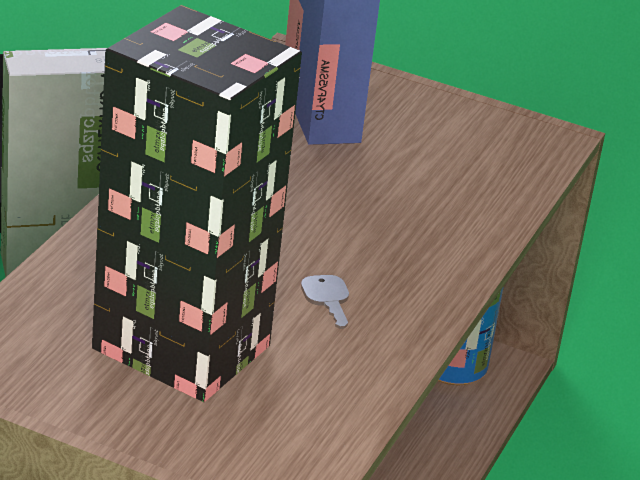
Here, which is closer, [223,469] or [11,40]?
[223,469]

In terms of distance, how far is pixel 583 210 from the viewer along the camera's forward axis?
55.15 inches

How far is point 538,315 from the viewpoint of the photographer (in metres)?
1.461

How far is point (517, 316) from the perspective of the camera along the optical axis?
1470 millimetres

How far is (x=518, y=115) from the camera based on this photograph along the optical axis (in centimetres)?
138.4

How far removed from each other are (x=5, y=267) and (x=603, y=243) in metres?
0.500

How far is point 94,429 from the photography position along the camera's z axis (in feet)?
3.443

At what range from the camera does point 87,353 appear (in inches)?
43.47

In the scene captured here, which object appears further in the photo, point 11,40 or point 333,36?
point 11,40

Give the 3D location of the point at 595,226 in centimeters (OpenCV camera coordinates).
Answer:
(23.5, -1.2, 165.8)

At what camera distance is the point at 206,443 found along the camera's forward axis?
3.442 ft

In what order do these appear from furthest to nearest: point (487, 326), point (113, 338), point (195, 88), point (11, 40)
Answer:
point (11, 40), point (487, 326), point (113, 338), point (195, 88)

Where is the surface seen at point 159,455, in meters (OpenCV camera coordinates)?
(-0.086, 0.115, 1.037)

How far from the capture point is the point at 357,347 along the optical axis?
1.135m

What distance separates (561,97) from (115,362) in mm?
843

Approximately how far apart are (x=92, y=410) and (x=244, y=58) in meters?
0.213

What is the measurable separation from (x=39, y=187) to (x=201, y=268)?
0.461 meters
